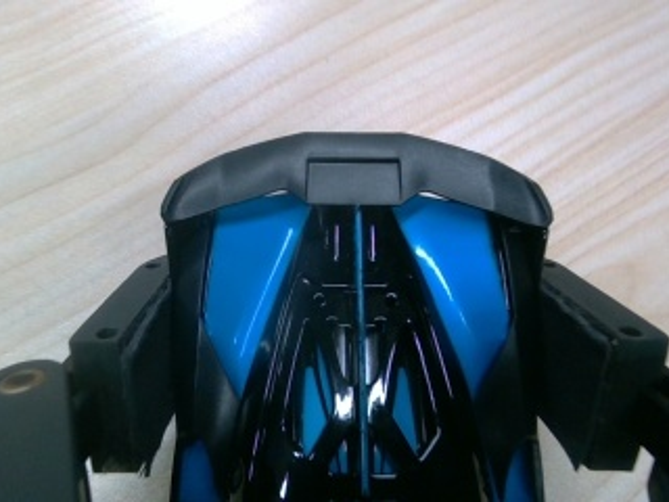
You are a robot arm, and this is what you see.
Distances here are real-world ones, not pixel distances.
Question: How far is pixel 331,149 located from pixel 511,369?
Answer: ~4.6 cm

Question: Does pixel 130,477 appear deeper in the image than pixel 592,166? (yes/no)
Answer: no

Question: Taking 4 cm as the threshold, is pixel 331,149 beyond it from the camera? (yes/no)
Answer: yes

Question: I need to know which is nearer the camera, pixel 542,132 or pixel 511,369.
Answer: pixel 511,369

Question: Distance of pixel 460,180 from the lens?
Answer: ~7.5 cm

